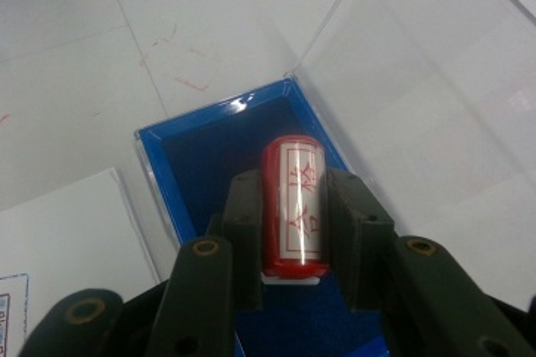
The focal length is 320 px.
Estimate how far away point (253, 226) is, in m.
0.076
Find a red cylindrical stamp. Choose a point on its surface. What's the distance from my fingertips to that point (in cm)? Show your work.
Where the fingertips would meet: at (290, 196), depth ~ 11.2 cm
Red cylindrical stamp: at (294, 167), depth ~ 9.5 cm
Forward = object depth - fingertip depth = 9.5 - 11.2 = -1.7 cm
Right of the fingertips ~ 0.0 cm
Down from the fingertips ~ -1.0 cm
Total distance = sqrt(forward**2 + right**2 + down**2) = sqrt((-1.7)**2 + 0.0**2 + (-1.0)**2) = 2.0 cm
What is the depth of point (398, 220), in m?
0.162
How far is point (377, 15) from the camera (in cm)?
21.1
